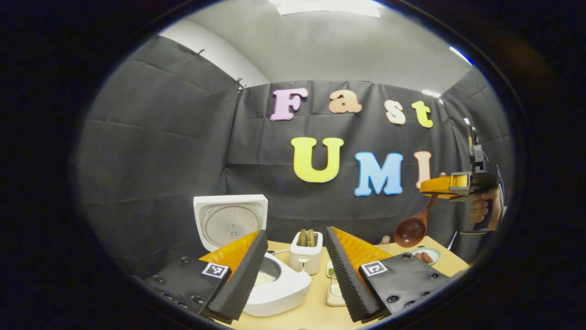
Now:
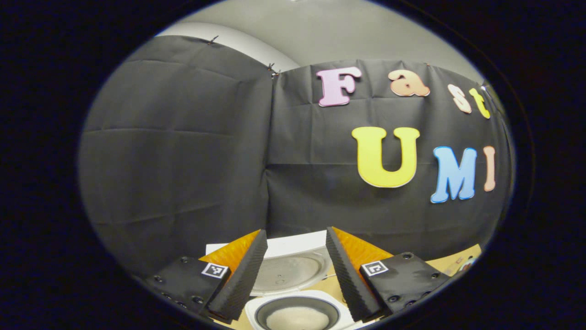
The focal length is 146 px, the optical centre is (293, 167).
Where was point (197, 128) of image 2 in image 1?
[178, 131]
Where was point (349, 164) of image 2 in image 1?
[288, 165]
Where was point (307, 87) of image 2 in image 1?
[264, 103]
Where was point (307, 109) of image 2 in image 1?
[261, 122]
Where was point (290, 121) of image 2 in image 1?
[246, 130]
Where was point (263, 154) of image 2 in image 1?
[224, 155]
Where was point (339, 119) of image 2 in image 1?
[284, 131]
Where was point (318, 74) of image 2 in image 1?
[274, 93]
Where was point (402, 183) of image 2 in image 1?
[327, 179]
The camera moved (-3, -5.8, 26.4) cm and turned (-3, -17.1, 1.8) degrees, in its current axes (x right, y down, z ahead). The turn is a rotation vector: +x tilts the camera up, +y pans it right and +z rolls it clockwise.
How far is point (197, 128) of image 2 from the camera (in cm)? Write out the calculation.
Match in image 1: (178, 131)
Lens distortion: too large to triangulate
Depth: about 56.8 cm
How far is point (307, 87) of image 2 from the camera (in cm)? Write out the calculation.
Match in image 1: (264, 103)
Lens distortion: too large to triangulate
Depth: about 87.0 cm
